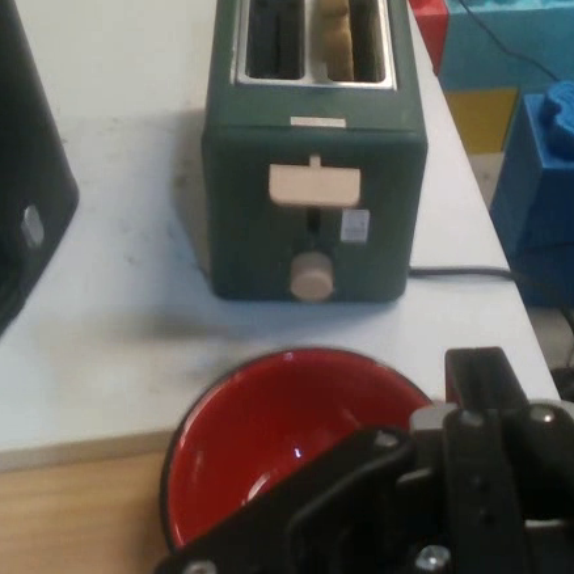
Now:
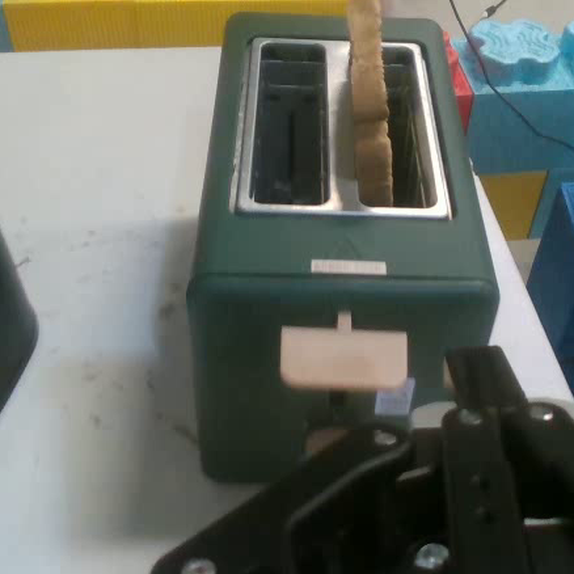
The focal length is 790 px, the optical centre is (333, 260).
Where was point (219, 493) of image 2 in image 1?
[229, 308]
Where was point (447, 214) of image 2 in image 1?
[393, 86]
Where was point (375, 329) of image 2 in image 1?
[337, 167]
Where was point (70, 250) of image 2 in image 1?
[98, 135]
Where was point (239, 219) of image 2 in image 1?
[237, 89]
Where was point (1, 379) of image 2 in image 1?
[55, 226]
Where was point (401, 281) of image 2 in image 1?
[356, 132]
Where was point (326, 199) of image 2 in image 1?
[303, 76]
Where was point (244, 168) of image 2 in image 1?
[240, 52]
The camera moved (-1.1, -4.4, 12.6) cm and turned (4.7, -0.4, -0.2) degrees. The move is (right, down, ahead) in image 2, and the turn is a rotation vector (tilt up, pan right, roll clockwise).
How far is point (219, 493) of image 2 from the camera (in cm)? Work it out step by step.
Same point in image 1: (229, 308)
Lens distortion: small
Without the rotation = (229, 308) rotated by (-4.7, 0.4, 0.2) degrees = (233, 373)
Disparity in y = 373 − 493 = -120 px
Pixels from centre = 373 − 260 = 113 px
Depth = (focal length × move down − pixels from centre × move ahead) ÷ disparity = (790 × (-4.4) − 113 × 12.6) ÷ (-120) = (-3476 − 1423.8) ÷ (-120) = -4899.8 ÷ (-120) = 40.8 cm
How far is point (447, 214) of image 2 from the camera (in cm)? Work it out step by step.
Same point in image 1: (393, 86)
Lens distortion: small
Without the rotation = (393, 86) rotated by (-4.7, 0.4, 0.2) degrees = (398, 153)
Disparity in y = 153 − 214 = -61 px
Pixels from centre = 153 − 260 = -107 px
Depth = (focal length × move down − pixels from centre × move ahead) ÷ disparity = (790 × (-4.4) − (-107) × 12.6) ÷ (-61) = (-3476 − (-1348.2)) ÷ (-61) = -2127.8 ÷ (-61) = 34.9 cm
